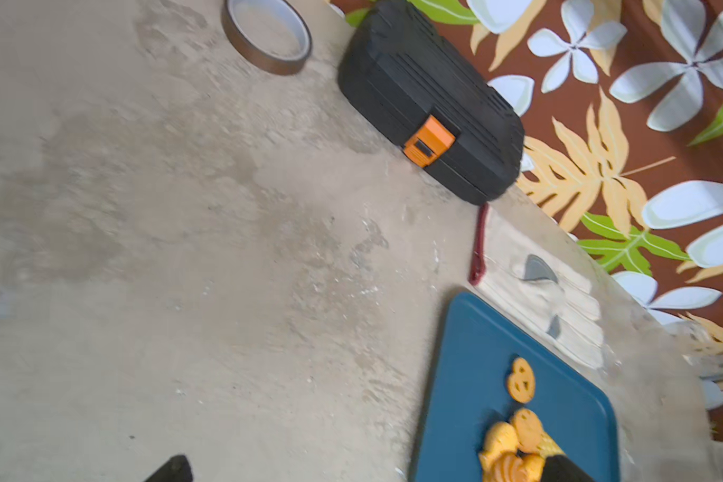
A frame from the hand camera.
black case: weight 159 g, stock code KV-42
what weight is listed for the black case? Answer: The black case is listed at 159 g.
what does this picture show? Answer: A wrist-camera view of a blotchy grey-beige surface with a tape roll, a black case, a glove and a blue tray of snack-like pieces, next to a floral print.
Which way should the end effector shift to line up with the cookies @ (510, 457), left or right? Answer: Right
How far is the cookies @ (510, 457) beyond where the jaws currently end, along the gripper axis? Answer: 16.5 centimeters
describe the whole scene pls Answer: A worn, stained concrete-looking surface has a roll of brown tape, a black case with an orange latch, a white glove with a red cuff, and a blue tray on it. The tray holds a handful of golden-brown pieces that look like cookies or crackers. Along the upper right is a brown fabric or panel with a white flower and leaf print.
